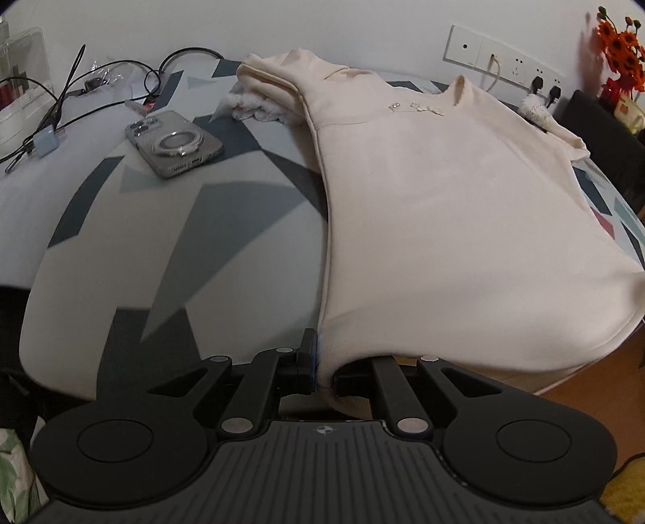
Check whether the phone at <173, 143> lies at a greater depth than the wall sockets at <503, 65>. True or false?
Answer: false
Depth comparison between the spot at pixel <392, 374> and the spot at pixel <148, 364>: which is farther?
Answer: spot at pixel <148, 364>
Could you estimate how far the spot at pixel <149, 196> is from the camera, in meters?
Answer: 0.236
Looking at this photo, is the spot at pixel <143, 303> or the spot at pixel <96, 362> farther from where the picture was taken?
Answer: spot at pixel <143, 303>
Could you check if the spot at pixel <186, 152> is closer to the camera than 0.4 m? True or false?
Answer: true
